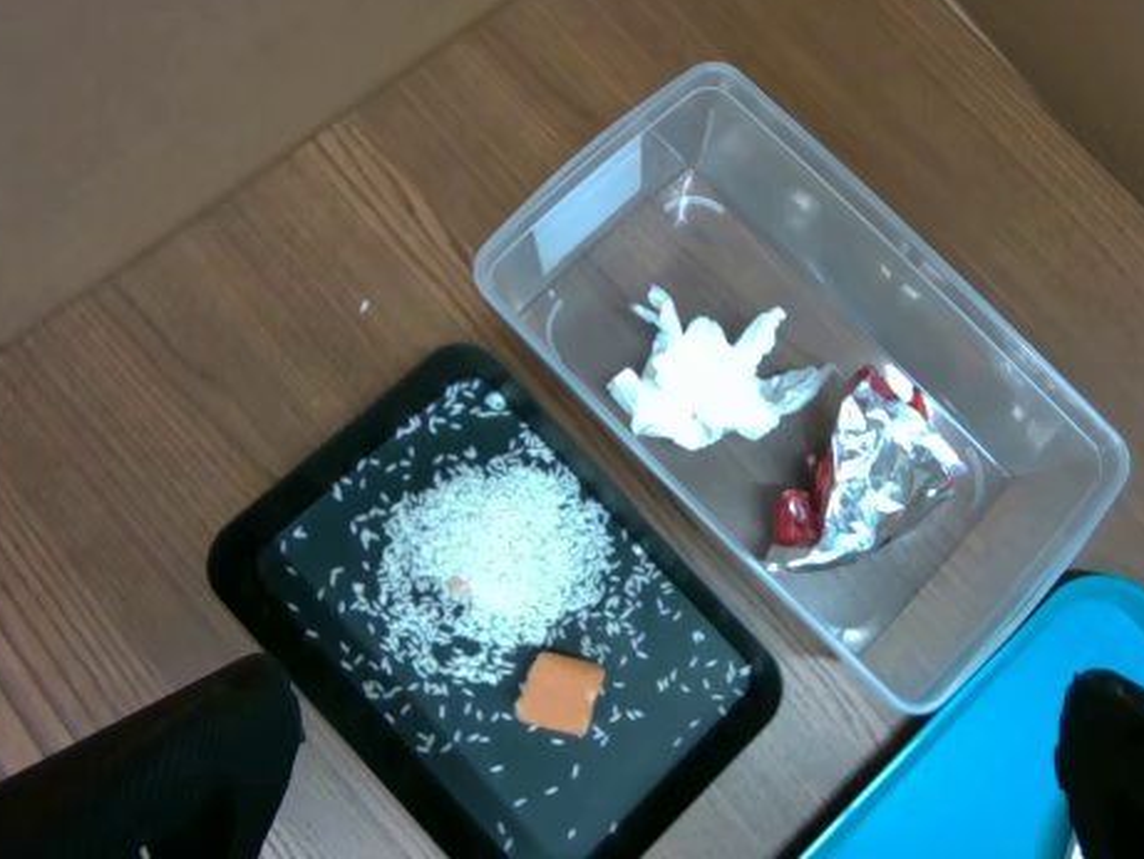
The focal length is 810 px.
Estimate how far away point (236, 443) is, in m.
0.462
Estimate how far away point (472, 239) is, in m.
0.502
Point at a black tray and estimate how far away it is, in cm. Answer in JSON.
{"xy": [604, 785], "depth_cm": 44.6}
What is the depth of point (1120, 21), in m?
0.489
